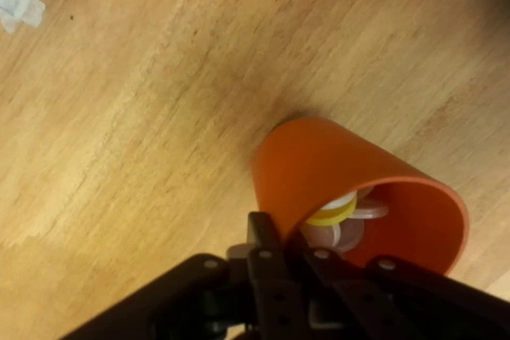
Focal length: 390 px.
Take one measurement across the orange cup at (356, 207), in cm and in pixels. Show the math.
Actual size ≈ 10.5 cm
Endpoints: (255, 152), (454, 262)
Size in pixels = √((454 - 255)² + (262 - 152)²) = 227 px
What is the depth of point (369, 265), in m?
0.125
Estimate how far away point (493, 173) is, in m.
0.255
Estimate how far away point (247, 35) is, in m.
0.201
